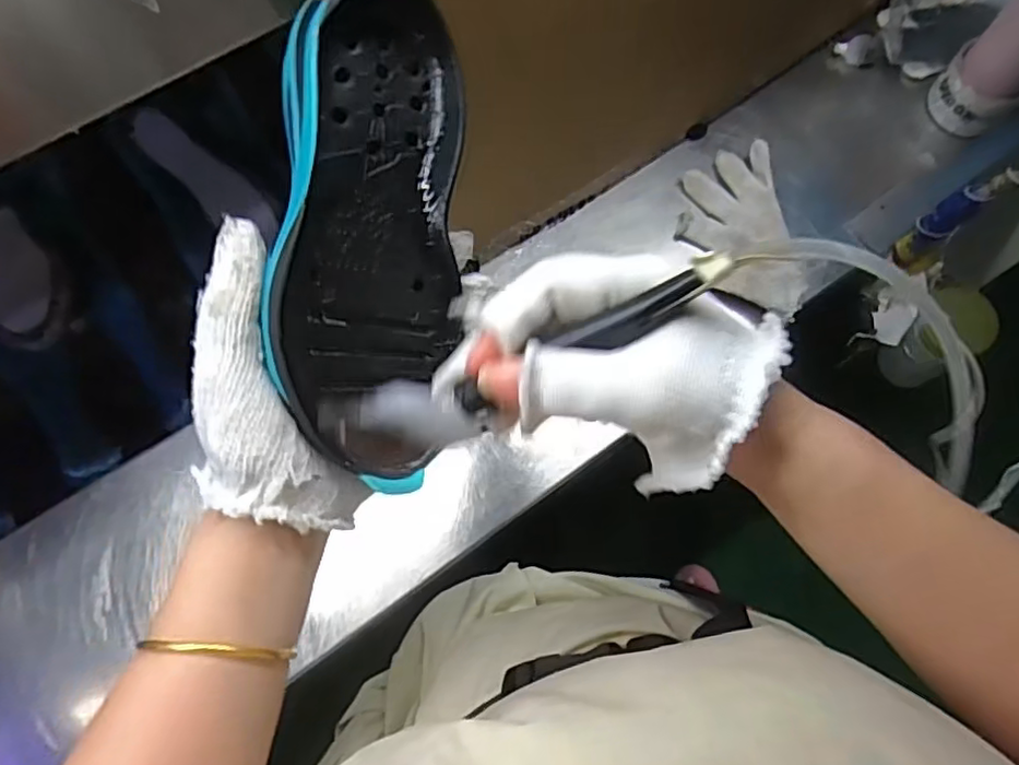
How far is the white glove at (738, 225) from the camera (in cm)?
67.3
